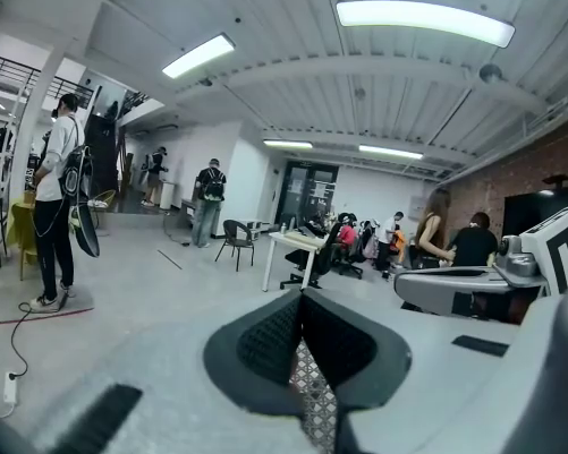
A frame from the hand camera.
Prompt: How far off is pixel 178,246 from whoever took this picture? Report lengths in metres. Leave out the unit.
Response: 2.79

Prompt: How far off is pixel 443,191 from whoever took this picture? Report lengths in metres. Leave out the unit.
Response: 1.35

Prompt: How far off is pixel 274,216 from whoever took this picture? Report lengths in metres. Leave out the unit.
Response: 5.42

Prompt: How far off is pixel 370,239 from whoever took this picture? Report lengths in metres. Leave out the unit.
Response: 3.21

Prompt: How far off is pixel 277,265 from whoever took this picture? Report lengths in metres. Leave out the unit.
Response: 2.98

Prompt: How far off is pixel 210,136 from whoever took this picture? Report lengths in metres. Leave out the unit.
Response: 3.72

Prompt: Could you work out the distance between pixel 370,239 and pixel 178,246? Report lengths in metres. Leave out the unit.
Response: 3.59

